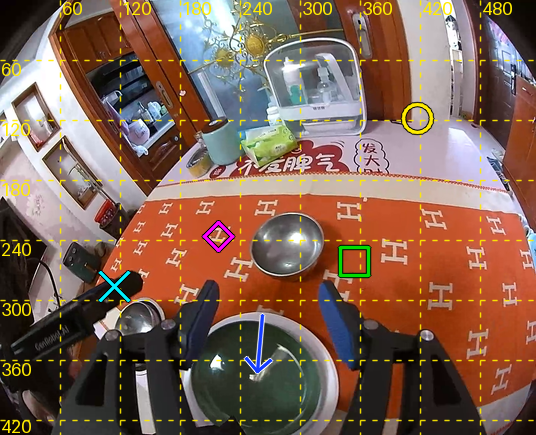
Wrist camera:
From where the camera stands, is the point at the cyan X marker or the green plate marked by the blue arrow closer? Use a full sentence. Out of the point at the cyan X marker and the green plate marked by the blue arrow, closest to the camera is the point at the cyan X marker.
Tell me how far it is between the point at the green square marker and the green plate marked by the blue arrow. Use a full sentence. A string stretched from the point at the green square marker to the green plate marked by the blue arrow would measure 0.217 m.
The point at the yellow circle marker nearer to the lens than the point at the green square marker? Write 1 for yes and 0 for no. 0
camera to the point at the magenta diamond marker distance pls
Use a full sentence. The point at the magenta diamond marker has a depth from the camera of 0.429 m.
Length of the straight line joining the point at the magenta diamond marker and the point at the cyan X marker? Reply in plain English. Straight-line distance, the point at the magenta diamond marker to the point at the cyan X marker: 0.316 m.
